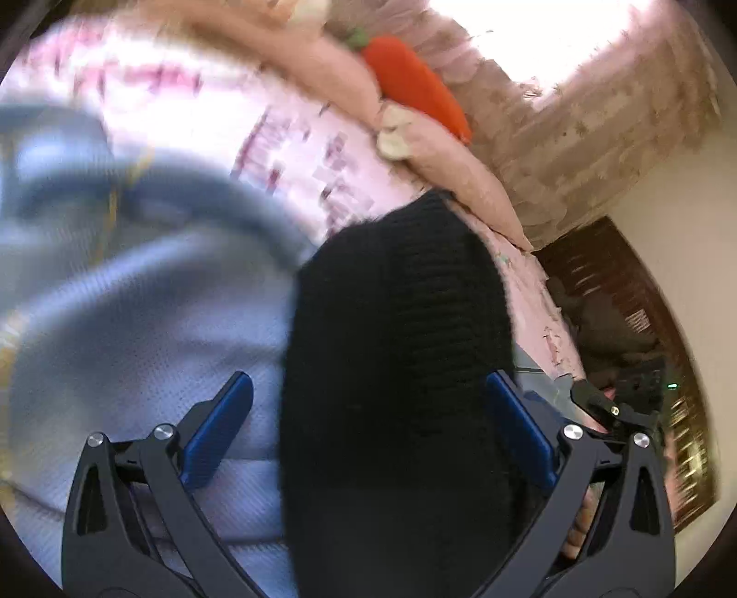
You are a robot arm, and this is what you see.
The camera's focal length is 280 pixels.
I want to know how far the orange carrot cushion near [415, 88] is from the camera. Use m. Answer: 0.675 m
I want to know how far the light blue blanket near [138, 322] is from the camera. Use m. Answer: 0.093 m
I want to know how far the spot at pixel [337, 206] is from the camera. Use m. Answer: 0.264 m
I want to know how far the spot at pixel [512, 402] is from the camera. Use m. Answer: 0.088 m
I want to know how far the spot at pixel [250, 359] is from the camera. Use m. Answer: 0.128 m
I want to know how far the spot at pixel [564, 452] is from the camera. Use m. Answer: 0.058 m
